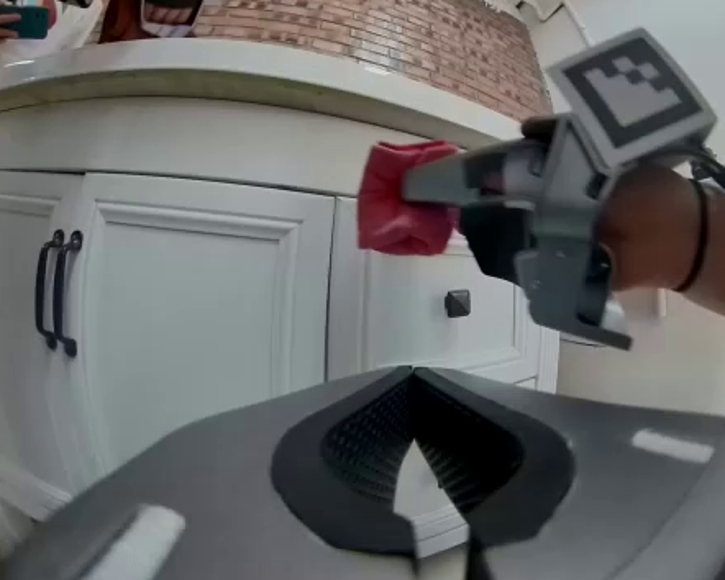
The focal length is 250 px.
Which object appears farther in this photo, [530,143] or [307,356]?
[307,356]

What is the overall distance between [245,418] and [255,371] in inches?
6.92

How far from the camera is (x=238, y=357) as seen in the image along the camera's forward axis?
230 millimetres

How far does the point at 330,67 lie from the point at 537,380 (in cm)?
48.1

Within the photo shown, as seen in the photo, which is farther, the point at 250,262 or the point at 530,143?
the point at 250,262

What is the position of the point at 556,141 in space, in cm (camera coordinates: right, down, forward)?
(8.9, -6.6, 7.9)

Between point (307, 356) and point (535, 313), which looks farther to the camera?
point (307, 356)

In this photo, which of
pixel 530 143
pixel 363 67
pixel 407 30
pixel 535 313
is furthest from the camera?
pixel 407 30

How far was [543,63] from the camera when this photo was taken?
0.873m

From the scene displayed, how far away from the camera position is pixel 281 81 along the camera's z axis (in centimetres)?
18.7

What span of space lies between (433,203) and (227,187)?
0.642 ft

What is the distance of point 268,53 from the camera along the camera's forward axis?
176 millimetres

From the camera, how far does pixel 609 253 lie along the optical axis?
0.289 feet

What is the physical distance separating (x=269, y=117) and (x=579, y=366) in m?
0.864

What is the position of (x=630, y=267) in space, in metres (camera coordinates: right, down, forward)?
(0.136, -0.005, 0.084)

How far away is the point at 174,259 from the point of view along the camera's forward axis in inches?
8.42

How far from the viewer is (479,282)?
282mm

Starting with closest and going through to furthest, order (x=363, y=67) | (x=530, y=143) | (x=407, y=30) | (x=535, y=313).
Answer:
1. (x=530, y=143)
2. (x=535, y=313)
3. (x=363, y=67)
4. (x=407, y=30)

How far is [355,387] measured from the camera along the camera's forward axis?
0.310ft

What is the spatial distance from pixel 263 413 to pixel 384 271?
19.5cm

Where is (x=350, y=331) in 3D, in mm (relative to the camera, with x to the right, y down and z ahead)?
(-12, 41, 248)

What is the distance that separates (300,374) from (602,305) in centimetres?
24.3

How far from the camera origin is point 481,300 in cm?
28.3
